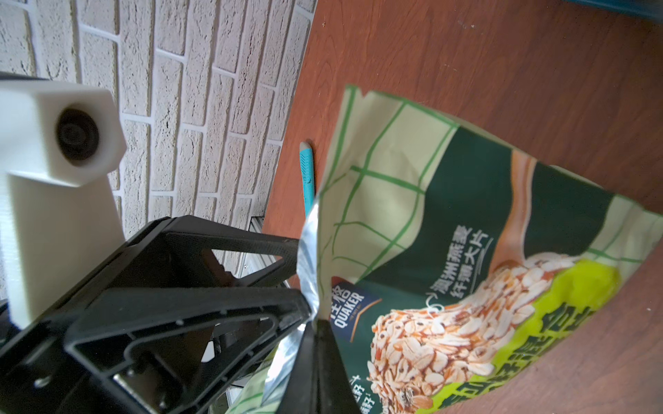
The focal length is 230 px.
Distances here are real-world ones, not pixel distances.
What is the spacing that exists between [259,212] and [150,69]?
1.197 ft

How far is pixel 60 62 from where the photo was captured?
347 mm

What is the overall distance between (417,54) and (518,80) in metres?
0.12

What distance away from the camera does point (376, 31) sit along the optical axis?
32.3 centimetres

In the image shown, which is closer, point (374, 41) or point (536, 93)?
point (536, 93)

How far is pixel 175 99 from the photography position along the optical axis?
43.8cm

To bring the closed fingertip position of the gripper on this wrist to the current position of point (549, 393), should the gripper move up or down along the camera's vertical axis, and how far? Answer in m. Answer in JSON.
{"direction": "down", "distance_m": 0.080}

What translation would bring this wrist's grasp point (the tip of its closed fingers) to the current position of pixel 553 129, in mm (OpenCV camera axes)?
(180, -103, 84)

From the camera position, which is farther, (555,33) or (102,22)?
(102,22)

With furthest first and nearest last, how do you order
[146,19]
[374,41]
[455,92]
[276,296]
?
[146,19] > [374,41] > [455,92] > [276,296]

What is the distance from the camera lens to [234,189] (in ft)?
1.91

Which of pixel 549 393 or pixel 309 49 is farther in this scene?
pixel 309 49

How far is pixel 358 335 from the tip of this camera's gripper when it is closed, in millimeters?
30

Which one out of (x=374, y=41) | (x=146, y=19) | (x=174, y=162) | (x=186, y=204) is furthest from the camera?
(x=186, y=204)

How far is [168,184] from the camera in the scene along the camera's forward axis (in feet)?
1.63

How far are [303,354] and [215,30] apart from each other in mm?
522

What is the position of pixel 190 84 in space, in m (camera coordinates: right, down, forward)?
(-0.244, -0.211, 0.440)

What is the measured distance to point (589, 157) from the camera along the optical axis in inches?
6.50

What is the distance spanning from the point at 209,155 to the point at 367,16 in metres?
0.39

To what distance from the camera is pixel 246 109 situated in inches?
20.15

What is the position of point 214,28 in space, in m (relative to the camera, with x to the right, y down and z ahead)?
(-0.191, -0.297, 0.422)

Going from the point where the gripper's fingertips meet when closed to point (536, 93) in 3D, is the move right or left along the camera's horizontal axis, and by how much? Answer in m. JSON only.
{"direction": "right", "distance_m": 0.174}

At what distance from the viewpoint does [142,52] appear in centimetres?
38.7

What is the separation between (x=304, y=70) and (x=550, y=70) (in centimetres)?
39.7

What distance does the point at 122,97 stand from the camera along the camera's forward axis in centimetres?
40.0

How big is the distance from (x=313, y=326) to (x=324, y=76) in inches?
16.75

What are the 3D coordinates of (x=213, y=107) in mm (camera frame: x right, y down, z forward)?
(-218, -183, 479)
